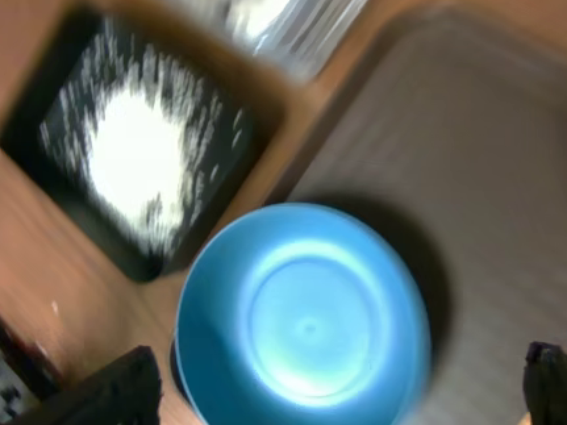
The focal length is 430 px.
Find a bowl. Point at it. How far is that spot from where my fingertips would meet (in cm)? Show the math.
Where the fingertips would meet: pixel (331, 382), depth ≈ 9.5 cm
Bowl: pixel (303, 337), depth ≈ 36.9 cm
Ahead = object depth - fingertip depth = 36.9 - 9.5 = 27.4 cm
Right of the fingertips ≈ -2.5 cm
Down from the fingertips ≈ 6.1 cm
Total distance = √(ahead² + right² + down²) = √(27.4² + (-2.5)² + 6.1²) = 28.2 cm
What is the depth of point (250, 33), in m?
0.394
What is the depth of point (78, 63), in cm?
47.4
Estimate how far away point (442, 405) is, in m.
0.331
